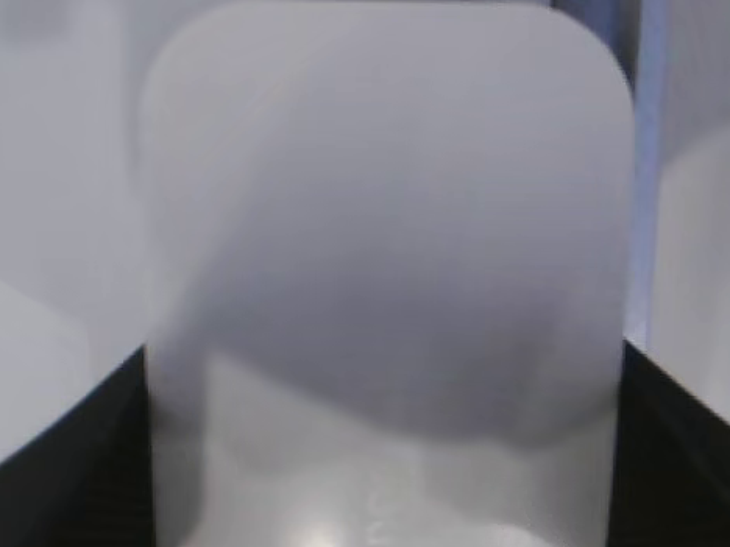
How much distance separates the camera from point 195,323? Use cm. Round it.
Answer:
10 cm
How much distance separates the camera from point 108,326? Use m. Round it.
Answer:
0.15 m
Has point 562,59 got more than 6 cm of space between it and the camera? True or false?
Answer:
true
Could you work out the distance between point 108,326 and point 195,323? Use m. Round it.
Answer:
0.06 m
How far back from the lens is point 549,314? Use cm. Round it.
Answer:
10 cm
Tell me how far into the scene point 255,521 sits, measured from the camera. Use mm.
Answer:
104 mm
